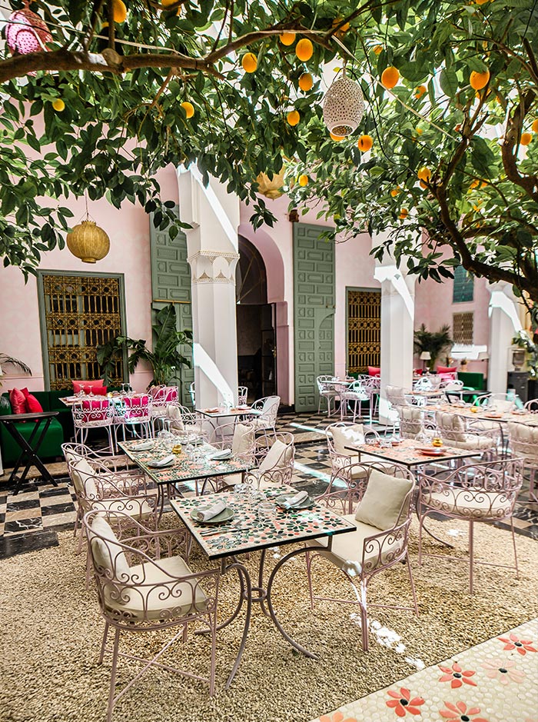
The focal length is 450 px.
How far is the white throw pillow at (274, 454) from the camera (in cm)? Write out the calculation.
Endpoints: (279, 440), (261, 473)
True size ≈ 32.2 cm
Apparent size = √((279 − 261)² + (473 − 440)²) = 38 px
Depth = focal length × true size ÷ apparent size = 450 × 32.2 ÷ 38 = 381.3 cm
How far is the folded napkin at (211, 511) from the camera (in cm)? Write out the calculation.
Endpoints: (192, 518), (226, 506)
True size ≈ 19.8 cm
Apparent size = √((226 − 192)² + (518 − 506)²) = 36 px
Depth = focal length × true size ÷ apparent size = 450 × 19.8 ÷ 36 = 247.5 cm
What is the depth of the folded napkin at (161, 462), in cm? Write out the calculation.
Endpoints: (147, 466), (175, 458)
True size ≈ 22.9 cm
Apparent size = √((175 − 147)² + (466 − 458)²) = 29 px
Depth = focal length × true size ÷ apparent size = 450 × 22.9 ÷ 29 = 355.3 cm
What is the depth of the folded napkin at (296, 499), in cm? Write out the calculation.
Endpoints: (280, 505), (308, 494)
True size ≈ 17.6 cm
Apparent size = √((308 − 280)² + (505 − 494)²) = 30 px
Depth = focal length × true size ÷ apparent size = 450 × 17.6 ÷ 30 = 264.0 cm
